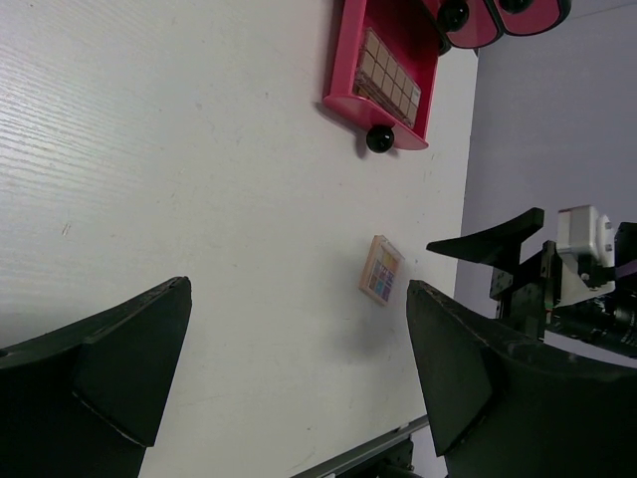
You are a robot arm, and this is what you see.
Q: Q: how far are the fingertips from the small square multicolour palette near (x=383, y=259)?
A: 14.0 inches
